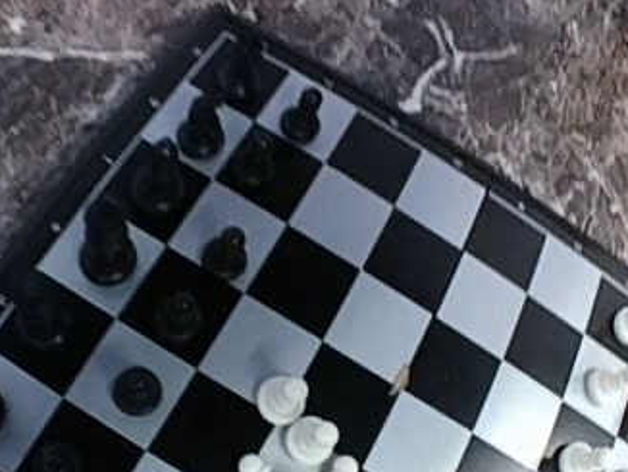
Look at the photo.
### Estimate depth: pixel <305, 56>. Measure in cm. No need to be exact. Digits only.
27

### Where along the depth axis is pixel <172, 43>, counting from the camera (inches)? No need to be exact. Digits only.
11

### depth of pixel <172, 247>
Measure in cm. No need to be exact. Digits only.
22

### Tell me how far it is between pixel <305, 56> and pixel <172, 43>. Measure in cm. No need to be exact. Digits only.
6

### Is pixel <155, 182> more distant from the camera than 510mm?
No

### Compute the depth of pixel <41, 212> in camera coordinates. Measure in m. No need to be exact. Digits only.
0.22

